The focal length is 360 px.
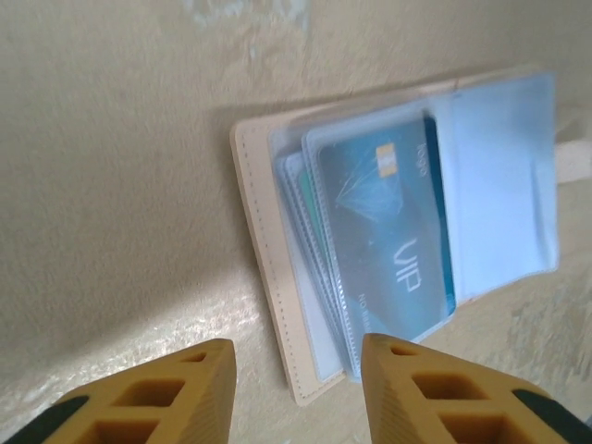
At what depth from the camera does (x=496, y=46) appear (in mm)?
166

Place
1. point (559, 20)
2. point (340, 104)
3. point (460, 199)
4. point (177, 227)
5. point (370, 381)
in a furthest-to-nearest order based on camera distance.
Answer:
point (559, 20) → point (460, 199) → point (340, 104) → point (177, 227) → point (370, 381)

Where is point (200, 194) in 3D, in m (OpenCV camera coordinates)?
(-0.029, -0.008, 0.113)

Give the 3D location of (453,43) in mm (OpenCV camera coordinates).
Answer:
(69, -75, 153)

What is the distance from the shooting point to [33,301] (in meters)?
0.10

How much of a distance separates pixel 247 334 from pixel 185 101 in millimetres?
80

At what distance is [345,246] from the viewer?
0.13 m

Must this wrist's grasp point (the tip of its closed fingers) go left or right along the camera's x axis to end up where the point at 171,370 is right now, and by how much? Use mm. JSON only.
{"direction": "left", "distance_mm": 25}

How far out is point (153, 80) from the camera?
0.10 m

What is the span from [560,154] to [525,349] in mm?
117

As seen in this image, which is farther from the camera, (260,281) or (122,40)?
(260,281)

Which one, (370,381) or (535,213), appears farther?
(535,213)

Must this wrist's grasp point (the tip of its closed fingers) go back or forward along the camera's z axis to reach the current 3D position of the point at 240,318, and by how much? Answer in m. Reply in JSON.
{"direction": "forward", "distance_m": 0.032}

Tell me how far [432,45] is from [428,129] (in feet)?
0.13

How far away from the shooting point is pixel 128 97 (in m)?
0.10

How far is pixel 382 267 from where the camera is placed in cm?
13.9

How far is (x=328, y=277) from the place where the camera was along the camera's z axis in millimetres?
131

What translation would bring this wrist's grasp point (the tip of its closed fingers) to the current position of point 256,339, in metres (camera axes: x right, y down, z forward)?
(-0.014, 0.009, 0.037)

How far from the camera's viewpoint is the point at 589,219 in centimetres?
23.1

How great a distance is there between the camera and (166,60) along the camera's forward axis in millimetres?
103

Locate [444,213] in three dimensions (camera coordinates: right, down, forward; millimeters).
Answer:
(63, -3, 148)

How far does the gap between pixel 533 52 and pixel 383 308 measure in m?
0.15

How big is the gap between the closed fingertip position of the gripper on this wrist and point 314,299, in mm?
40

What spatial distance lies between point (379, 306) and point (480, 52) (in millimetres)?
123

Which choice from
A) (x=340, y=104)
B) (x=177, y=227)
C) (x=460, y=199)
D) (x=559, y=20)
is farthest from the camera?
(x=559, y=20)

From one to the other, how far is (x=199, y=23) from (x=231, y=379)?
10.0 cm

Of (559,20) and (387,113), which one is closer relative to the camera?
(387,113)
